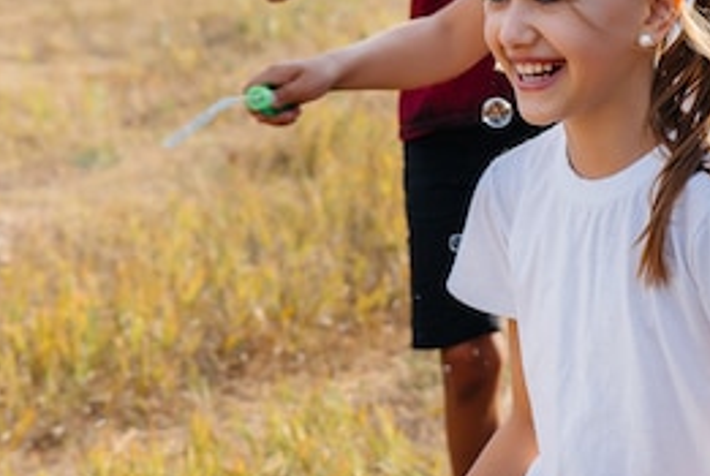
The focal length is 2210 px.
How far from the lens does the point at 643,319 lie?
1.95 m

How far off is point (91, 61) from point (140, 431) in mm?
3607

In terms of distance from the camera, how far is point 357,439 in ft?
13.8

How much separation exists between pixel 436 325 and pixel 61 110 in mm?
4001

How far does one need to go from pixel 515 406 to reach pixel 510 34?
0.41 meters

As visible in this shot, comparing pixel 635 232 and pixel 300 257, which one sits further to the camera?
pixel 300 257

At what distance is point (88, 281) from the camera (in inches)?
204

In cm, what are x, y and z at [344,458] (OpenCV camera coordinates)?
(-2, 40, 408)

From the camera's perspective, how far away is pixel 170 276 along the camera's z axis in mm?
5141

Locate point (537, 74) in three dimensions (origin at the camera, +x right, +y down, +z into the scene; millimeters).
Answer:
(164, -147, 1984)

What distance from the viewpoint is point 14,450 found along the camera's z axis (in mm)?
4511

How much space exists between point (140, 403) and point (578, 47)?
112 inches

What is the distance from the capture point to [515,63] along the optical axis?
1.98m

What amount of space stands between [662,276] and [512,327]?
0.36 meters

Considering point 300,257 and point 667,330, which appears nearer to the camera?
point 667,330

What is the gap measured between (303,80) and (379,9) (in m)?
5.49

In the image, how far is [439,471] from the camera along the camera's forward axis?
13.3 feet

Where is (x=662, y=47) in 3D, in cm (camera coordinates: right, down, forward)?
(28, -18, 202)

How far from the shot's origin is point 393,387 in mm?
4657

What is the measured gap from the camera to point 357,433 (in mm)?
4236
